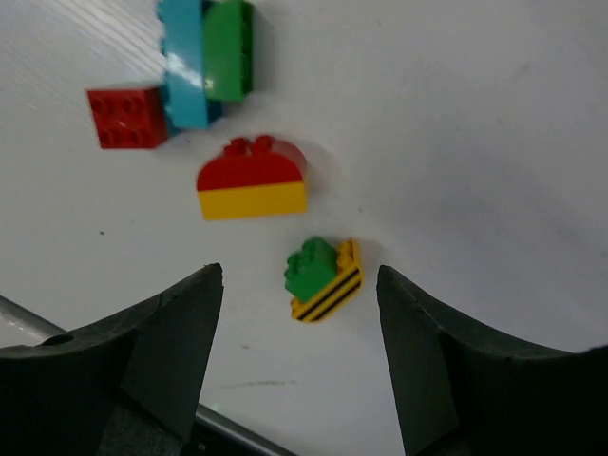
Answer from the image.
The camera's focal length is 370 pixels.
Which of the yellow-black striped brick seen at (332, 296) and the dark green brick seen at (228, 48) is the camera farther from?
That would be the yellow-black striped brick.
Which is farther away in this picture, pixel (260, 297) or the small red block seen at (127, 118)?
Pixel (260, 297) is deeper.
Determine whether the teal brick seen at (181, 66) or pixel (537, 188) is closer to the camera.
The teal brick seen at (181, 66) is in front.
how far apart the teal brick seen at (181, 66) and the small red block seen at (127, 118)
Somewhere around 4.2 centimetres.
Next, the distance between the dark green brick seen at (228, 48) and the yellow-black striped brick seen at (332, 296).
Around 15.8 centimetres, point to point.
